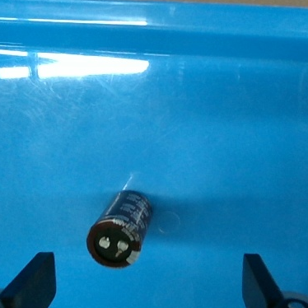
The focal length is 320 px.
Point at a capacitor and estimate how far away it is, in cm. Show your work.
Position in the image: (121, 229)
Edge pixels: (97, 222), (144, 236)
Apparent size = √((144 − 97)² + (236 − 222)²) = 49 px
True size ≈ 2.6 cm
Distance = focal length × true size / apparent size = 320 × 2.6 / 49 = 17.0 cm
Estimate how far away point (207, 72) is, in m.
0.19
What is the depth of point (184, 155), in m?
0.20
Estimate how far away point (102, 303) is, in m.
0.23
